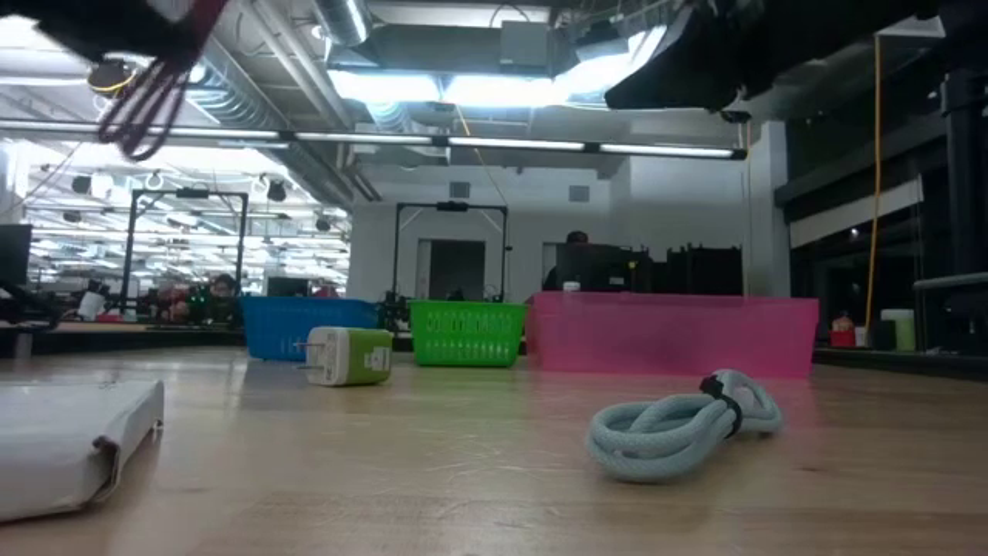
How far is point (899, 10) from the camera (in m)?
0.29
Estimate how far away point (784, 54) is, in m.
0.24
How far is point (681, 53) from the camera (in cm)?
31.9
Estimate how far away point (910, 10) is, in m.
0.29
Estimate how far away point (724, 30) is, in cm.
29.4
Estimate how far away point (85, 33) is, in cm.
25.1
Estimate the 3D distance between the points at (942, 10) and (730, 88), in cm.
14.3
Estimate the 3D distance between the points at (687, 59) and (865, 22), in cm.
9.5
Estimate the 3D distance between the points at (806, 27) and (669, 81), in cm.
9.5
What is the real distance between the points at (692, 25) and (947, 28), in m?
0.16
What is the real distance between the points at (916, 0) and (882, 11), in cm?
1.8
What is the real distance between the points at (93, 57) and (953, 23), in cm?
53.3
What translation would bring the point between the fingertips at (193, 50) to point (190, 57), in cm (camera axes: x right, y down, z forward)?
-0.2, 0.4, 0.1
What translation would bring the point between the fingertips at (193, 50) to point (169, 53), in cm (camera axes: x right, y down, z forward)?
-1.0, 0.4, -0.4
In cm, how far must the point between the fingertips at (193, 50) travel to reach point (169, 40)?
1.2
